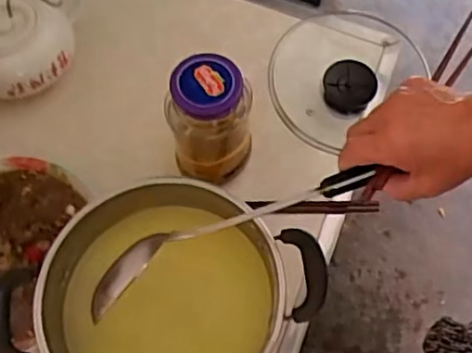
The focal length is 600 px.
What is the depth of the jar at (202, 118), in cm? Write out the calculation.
Edge pixels: (210, 53), (211, 183)
True size: about 14.6 cm
Size in pixels = sqrt((211 - 210)^2 + (183 - 53)^2) = 130 px
Distance = focal length * true size / size in pixels = 600 * 14.6 / 130 = 67.4 cm
